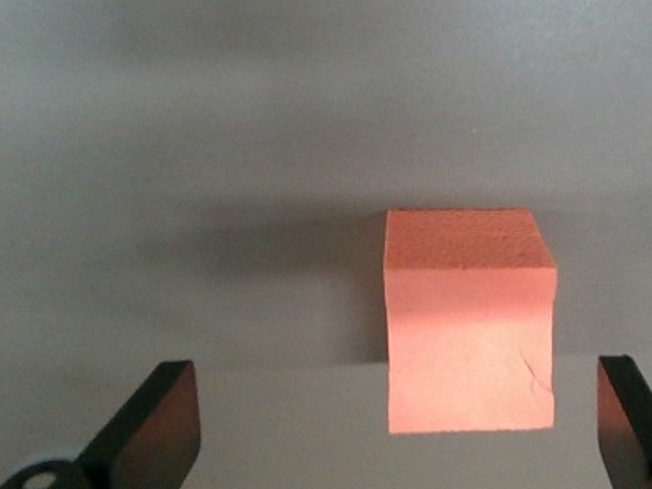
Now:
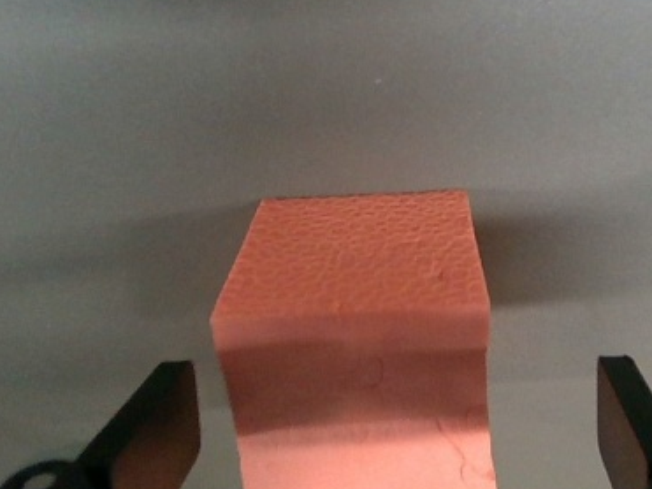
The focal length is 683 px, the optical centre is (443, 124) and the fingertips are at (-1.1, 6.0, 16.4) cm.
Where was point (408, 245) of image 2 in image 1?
[497, 237]
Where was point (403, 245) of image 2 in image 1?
[494, 237]
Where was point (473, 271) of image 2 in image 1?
[543, 252]
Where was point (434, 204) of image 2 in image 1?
[509, 216]
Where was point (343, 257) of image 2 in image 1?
[456, 243]
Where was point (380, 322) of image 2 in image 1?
[487, 277]
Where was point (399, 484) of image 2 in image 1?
[490, 394]
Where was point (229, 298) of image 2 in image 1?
[390, 259]
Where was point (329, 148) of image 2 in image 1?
[436, 175]
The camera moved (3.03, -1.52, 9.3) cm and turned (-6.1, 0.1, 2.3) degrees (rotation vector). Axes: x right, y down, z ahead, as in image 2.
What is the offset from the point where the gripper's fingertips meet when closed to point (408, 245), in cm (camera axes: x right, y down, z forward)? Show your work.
In image 1: (497, 237)
Lens distortion: small
Without the rotation = (497, 237) rotated by (6.1, -0.1, -2.3) degrees = (498, 161)
Shift in x = 498 - 408 = 90 px
Pixels from centre = 498 - 443 = 55 px
Depth = (focal length · move right - pixels from centre · move ahead) / shift = (683 · 3.03 - 55 · 9.3) / 90 = (2069.49 - 511.5) / 90 = 1557.99 / 90 = 17.3 cm
Right of the camera = (x - centre x) · depth / focal length = (408 - 443) · 17.3 / 683 = -0.9 cm
Down from the camera = (y - centre y) · depth / focal length = (245 - 124) · 17.3 / 683 = 3.1 cm
Offset = (right, down, depth) - fingertips = (-0.9, 3.1, 17.3) - (-1.1, 6.0, 16.4) = (0.2, -2.9, 0.9) cm
Between the fingers? no
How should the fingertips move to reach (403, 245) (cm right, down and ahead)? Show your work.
In image 1: (494, 237)
Lens distortion: small
Without the rotation = (494, 237) rotated by (6.1, -0.1, -2.3) degrees = (495, 161)
Shift in x = 495 - 403 = 92 px
Pixels from centre = 495 - 443 = 52 px
Depth = (focal length · move right - pixels from centre · move ahead) / shift = (683 · 3.03 - 52 · 9.3) / 92 = (2069.49 - 483.6) / 92 = 1585.89 / 92 = 17.2 cm
Right of the camera = (x - centre x) · depth / focal length = (403 - 443) · 17.2 / 683 = -1.0 cm
Down from the camera = (y - centre y) · depth / focal length = (245 - 124) · 17.2 / 683 = 3.0 cm
Offset = (right, down, depth) - fingertips = (-1.0, 3.0, 17.2) - (-1.1, 6.0, 16.4) = (0.1, -3.0, 0.8) cm
Between the fingers? no
